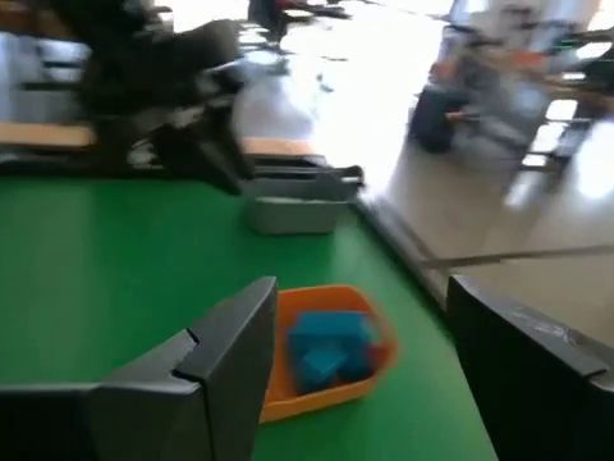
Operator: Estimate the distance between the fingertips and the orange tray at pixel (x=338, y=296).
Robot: 12.5 inches.
